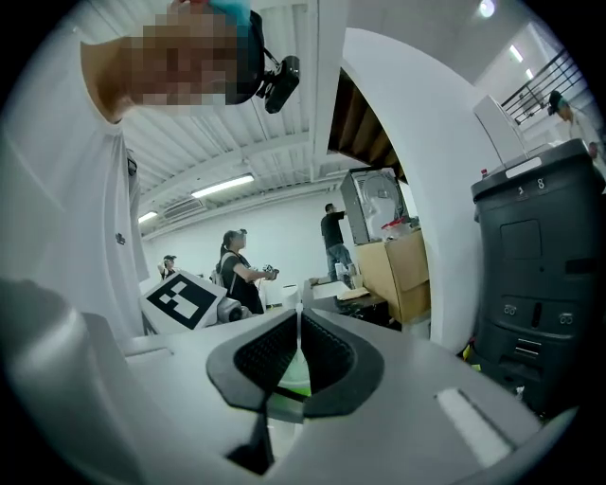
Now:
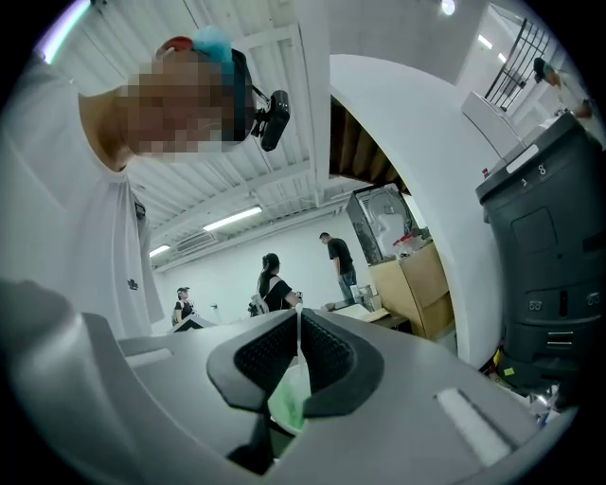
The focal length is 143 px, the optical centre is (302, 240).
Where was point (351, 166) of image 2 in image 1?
[351, 144]
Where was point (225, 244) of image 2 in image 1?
[214, 213]
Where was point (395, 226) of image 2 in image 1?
[386, 211]
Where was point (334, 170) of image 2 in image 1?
[333, 145]
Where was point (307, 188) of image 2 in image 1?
[303, 161]
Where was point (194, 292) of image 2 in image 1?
[180, 260]
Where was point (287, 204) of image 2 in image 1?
[280, 175]
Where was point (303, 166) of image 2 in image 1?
[301, 137]
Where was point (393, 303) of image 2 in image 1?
[373, 284]
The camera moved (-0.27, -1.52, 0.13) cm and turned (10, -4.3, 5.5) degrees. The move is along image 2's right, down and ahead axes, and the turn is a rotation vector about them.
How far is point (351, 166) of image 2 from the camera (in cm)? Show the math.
In image 1: (351, 144)
Lens distortion: too large to triangulate
Depth by eye ≈ 209.2 cm
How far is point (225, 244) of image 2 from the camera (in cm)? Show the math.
In image 1: (214, 213)
Lens distortion: too large to triangulate
Depth by eye ≈ 332.2 cm
